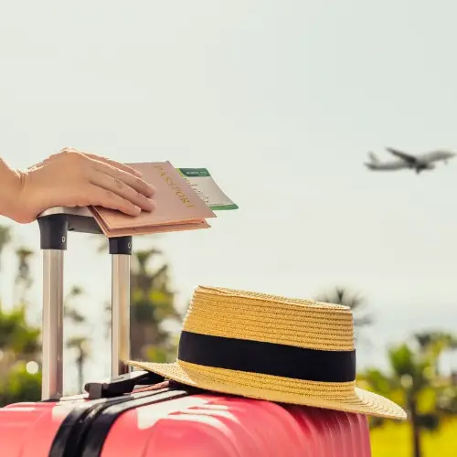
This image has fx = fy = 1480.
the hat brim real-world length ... 0.32 meters
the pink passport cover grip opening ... 0.09 meters
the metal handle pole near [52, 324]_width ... 0.02 meters
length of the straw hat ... 0.32 meters
